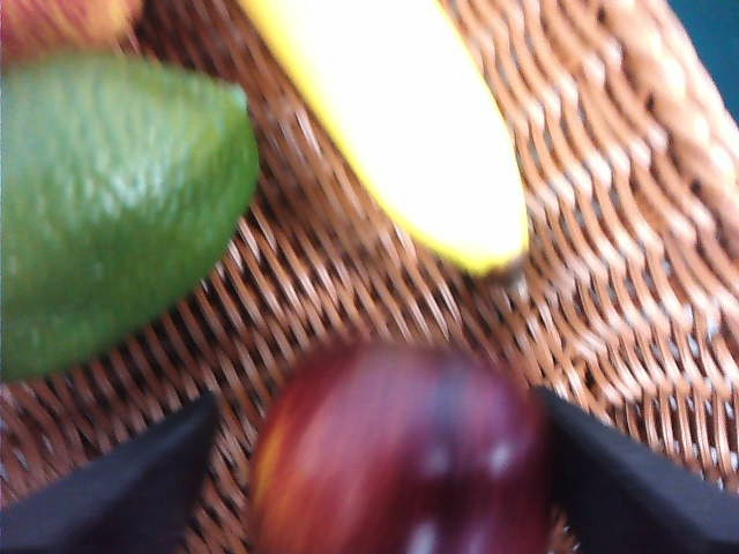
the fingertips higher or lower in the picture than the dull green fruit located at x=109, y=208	lower
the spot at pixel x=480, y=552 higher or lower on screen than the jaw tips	lower
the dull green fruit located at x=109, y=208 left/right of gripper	left
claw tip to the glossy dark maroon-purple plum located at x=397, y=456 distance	3.4 cm
